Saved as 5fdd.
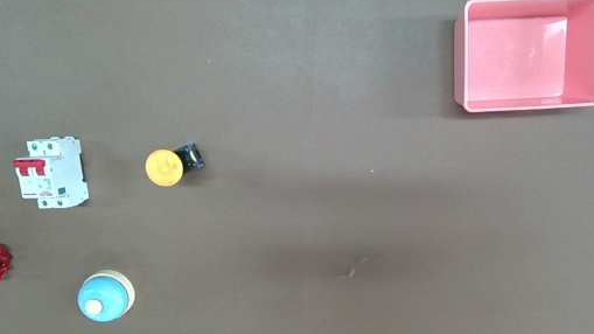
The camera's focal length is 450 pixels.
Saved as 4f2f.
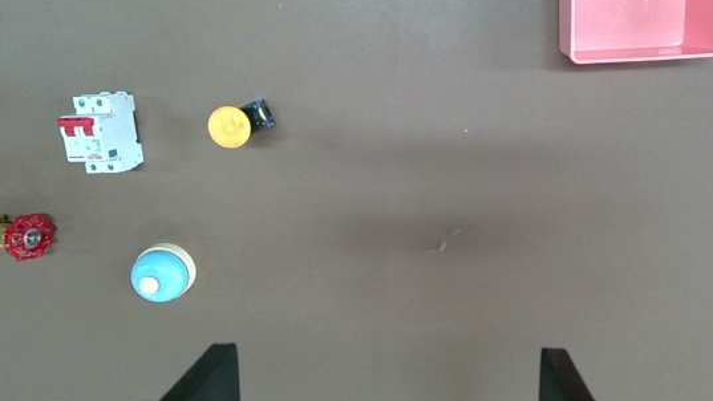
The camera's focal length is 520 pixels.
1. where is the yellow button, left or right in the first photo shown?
left
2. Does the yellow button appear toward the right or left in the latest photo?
left
